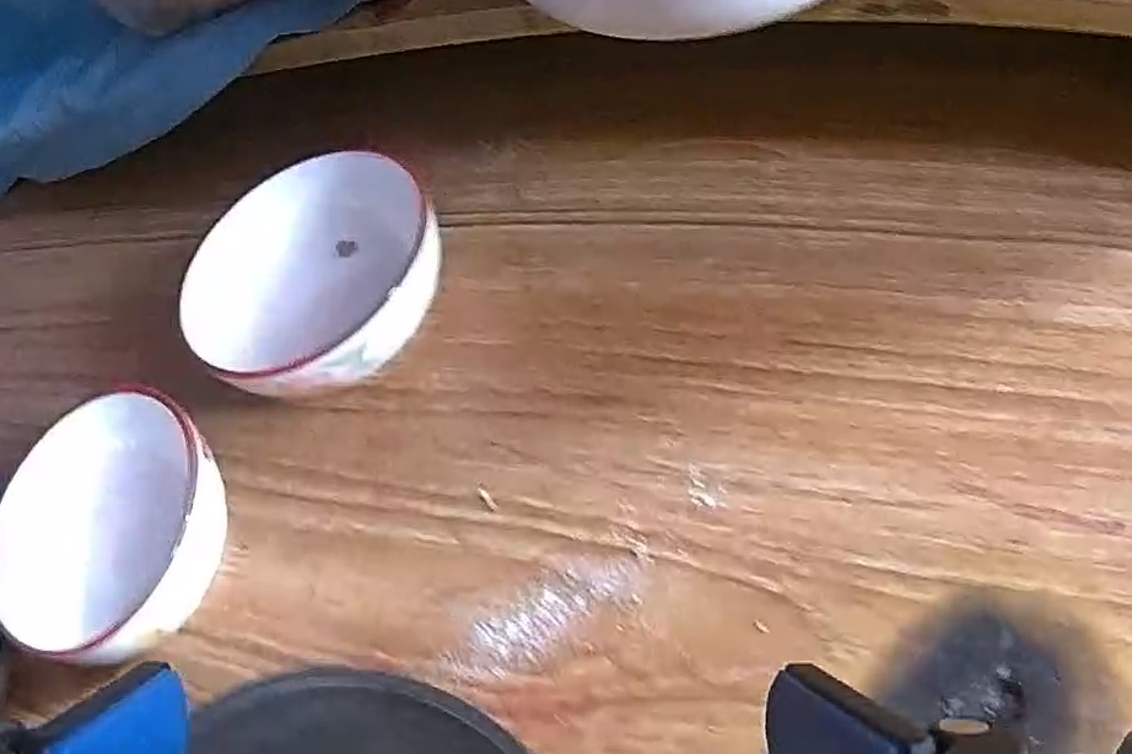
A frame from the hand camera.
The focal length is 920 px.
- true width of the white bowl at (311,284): 8.6 centimetres
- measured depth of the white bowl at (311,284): 30.7 centimetres
